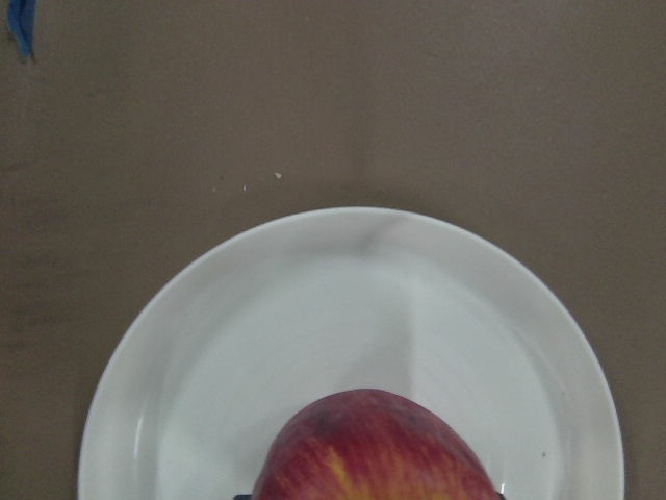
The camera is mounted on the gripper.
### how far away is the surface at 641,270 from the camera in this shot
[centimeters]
approx. 19.1 cm

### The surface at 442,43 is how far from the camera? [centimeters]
approx. 18.8 cm

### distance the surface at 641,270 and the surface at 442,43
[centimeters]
approx. 11.9 cm

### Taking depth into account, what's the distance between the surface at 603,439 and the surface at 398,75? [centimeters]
approx. 15.7 cm

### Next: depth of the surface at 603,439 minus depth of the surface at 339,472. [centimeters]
approx. 4.6 cm

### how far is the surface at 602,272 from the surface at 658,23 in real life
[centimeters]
approx. 10.4 cm

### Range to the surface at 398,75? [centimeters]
approx. 18.7 cm

